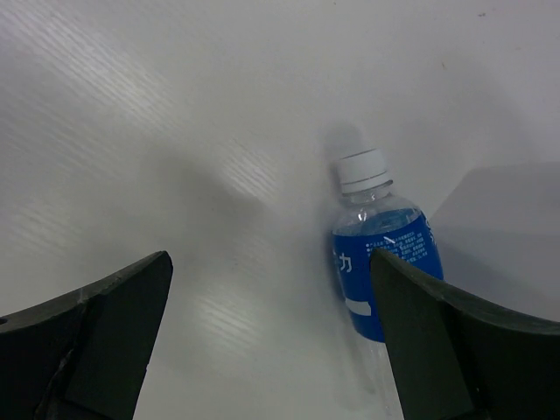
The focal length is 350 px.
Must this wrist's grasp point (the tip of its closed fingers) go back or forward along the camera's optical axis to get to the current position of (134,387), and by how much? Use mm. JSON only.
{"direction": "back", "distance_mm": 37}

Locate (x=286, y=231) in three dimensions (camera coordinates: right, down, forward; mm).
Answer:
(3, 12, 228)

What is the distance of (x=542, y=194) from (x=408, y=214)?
7.54 inches

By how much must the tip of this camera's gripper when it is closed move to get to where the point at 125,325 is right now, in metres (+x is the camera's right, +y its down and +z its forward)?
(-0.043, 0.016, -0.042)

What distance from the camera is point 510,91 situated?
275 millimetres

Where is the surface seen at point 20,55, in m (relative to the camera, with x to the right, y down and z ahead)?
(-0.127, -0.076, 0.166)

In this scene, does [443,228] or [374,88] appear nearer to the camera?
[374,88]

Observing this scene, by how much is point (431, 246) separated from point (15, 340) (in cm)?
19.4

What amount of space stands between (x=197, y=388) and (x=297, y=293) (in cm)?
9.0

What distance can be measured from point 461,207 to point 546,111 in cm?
11.7

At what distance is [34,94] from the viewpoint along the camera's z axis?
0.170m

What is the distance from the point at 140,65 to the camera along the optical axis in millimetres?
184

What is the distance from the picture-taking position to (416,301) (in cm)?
9.7

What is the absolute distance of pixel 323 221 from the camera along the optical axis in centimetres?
23.6

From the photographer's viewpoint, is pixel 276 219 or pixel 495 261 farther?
pixel 495 261

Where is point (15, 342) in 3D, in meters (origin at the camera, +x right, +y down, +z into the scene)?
(-0.050, 0.024, 0.064)

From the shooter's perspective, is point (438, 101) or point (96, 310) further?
point (438, 101)

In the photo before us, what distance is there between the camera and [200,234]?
0.210 m

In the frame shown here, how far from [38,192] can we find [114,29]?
0.094 metres

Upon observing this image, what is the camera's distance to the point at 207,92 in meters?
0.198

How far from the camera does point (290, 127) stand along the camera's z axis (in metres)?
0.218

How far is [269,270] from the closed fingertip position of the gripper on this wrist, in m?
0.082

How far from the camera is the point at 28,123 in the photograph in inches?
6.74

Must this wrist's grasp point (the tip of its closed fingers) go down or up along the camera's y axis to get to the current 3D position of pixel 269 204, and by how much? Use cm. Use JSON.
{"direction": "up", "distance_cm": 2.4}

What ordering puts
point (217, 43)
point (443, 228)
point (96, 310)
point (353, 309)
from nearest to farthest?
point (96, 310), point (217, 43), point (353, 309), point (443, 228)

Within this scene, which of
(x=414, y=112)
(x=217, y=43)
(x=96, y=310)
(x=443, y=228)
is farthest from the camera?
(x=443, y=228)

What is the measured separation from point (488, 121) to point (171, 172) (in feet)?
0.800
